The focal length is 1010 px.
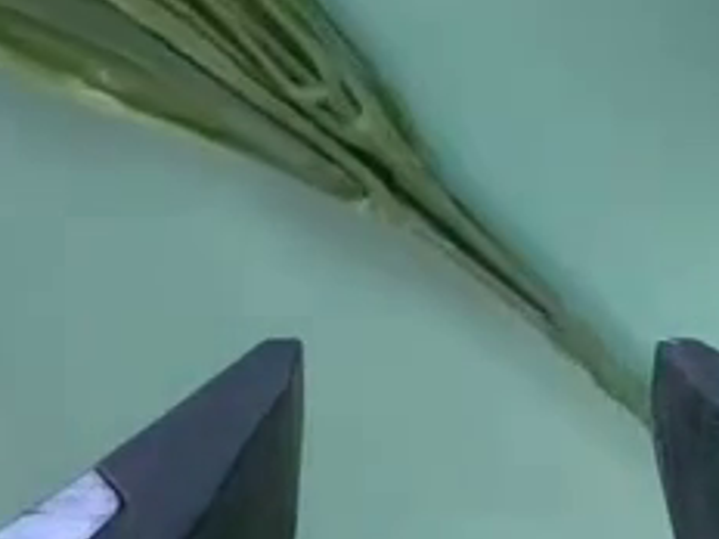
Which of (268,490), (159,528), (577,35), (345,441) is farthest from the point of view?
(345,441)

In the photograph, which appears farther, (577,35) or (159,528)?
(577,35)

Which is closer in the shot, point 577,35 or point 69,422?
point 577,35

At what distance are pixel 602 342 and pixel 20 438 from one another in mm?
106

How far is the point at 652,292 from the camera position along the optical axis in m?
0.156

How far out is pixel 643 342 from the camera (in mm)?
159

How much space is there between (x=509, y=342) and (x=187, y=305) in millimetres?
55

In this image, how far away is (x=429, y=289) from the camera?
16.3 centimetres

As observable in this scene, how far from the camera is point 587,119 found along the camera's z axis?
0.150m

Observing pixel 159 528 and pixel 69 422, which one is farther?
pixel 69 422

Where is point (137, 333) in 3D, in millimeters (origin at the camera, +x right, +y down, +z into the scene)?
(-38, 11, 177)

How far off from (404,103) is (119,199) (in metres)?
0.051

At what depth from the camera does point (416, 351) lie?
6.59 inches

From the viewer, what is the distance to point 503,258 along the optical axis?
158 mm

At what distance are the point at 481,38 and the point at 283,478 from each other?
0.082m

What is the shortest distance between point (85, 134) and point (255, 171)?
0.097ft

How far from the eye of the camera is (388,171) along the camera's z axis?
6.17 inches

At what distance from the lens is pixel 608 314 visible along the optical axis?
15.9cm

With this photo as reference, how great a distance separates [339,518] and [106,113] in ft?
0.264

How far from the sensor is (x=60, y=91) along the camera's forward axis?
0.165m

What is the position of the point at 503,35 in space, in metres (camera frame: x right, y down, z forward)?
(0.022, -0.035, 0.148)

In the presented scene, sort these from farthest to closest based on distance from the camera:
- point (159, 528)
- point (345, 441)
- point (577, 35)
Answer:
point (345, 441) → point (577, 35) → point (159, 528)

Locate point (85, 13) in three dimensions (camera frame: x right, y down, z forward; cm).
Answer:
(-4.4, -4.1, 16.1)
